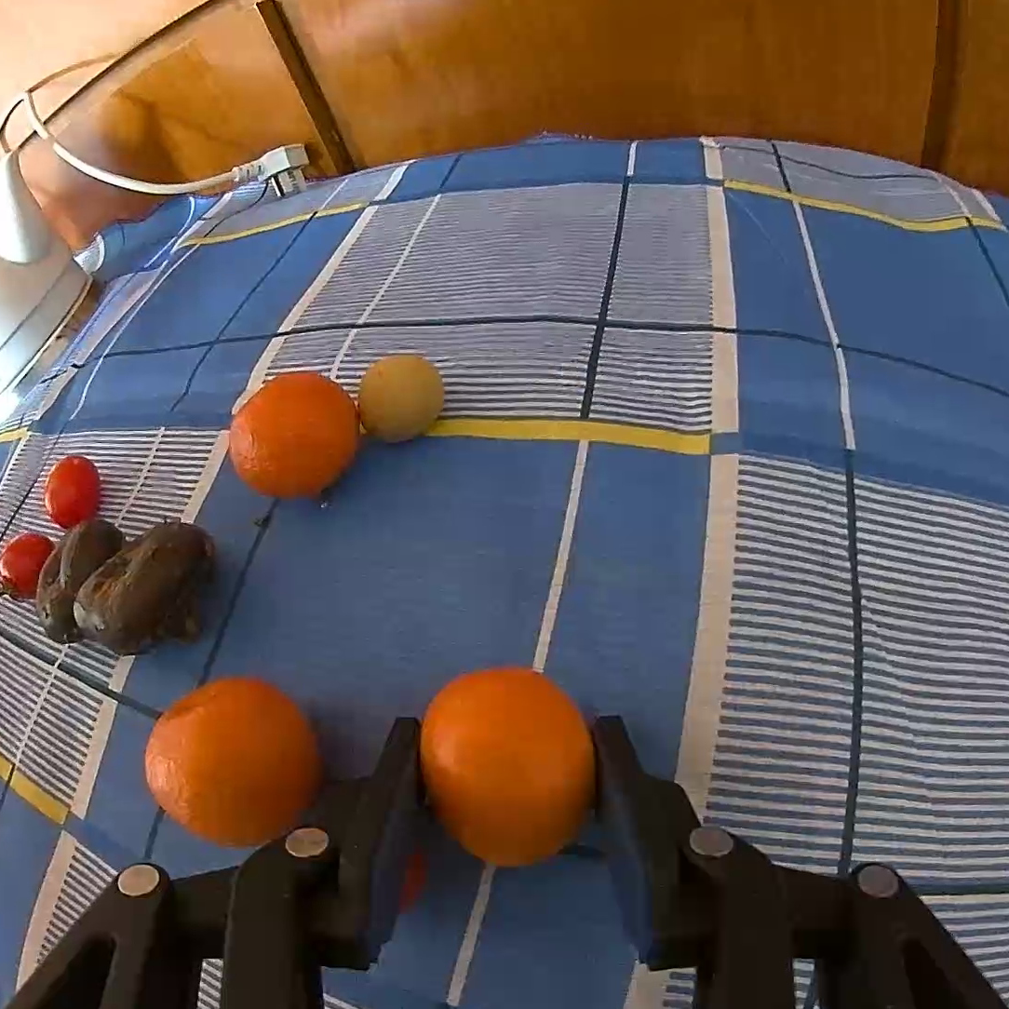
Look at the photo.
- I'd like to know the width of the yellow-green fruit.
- about 2.6 centimetres
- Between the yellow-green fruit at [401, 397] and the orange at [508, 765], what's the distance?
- about 10.9 centimetres
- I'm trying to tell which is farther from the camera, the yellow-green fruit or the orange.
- the yellow-green fruit
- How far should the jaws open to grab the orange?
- about 3.3 centimetres
